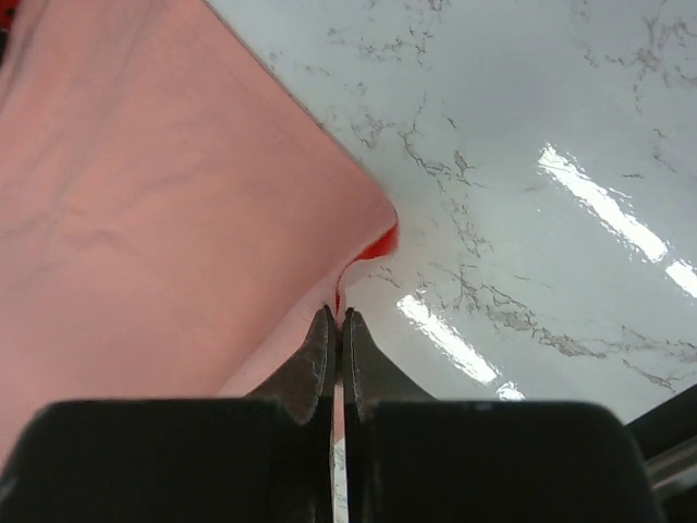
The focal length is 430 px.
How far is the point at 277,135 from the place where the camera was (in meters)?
0.265

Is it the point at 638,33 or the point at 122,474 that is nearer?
the point at 122,474

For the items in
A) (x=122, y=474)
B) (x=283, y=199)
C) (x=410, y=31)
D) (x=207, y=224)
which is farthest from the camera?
(x=207, y=224)

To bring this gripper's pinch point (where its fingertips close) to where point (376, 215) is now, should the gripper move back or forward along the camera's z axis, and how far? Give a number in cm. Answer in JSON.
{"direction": "forward", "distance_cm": 10.8}

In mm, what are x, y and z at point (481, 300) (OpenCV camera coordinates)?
(80, 22, 250)

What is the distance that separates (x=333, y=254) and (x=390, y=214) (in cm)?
4.6

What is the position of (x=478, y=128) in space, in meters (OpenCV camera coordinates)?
(0.070, -0.071, 0.225)

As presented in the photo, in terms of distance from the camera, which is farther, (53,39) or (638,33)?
(53,39)

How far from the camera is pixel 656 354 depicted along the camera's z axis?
0.742 feet

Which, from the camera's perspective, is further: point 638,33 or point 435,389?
point 435,389

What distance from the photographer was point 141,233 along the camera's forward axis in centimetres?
32.5

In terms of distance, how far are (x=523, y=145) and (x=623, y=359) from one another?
13.0 cm

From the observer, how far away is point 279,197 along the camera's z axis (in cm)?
27.6

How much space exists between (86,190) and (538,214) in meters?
0.326

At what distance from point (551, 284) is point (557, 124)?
0.278ft

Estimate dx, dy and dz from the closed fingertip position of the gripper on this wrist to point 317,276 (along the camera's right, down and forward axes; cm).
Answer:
(-1.7, -1.2, 13.3)

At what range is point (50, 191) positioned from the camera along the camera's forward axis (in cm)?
34.6

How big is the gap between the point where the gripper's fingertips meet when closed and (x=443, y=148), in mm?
131

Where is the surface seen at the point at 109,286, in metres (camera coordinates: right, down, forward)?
(-0.197, 0.020, 0.352)

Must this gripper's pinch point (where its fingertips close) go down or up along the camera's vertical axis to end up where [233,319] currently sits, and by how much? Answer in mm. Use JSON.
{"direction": "down", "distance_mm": 22}

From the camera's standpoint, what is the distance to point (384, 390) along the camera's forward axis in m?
0.080

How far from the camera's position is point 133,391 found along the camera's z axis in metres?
0.379

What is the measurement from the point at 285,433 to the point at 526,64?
22.5cm

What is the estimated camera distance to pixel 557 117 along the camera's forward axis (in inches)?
8.32

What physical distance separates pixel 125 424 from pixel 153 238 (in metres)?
0.318

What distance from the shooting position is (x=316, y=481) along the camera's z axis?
60 mm

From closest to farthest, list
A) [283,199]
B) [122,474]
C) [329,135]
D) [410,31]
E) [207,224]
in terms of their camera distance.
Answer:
[122,474], [410,31], [329,135], [283,199], [207,224]
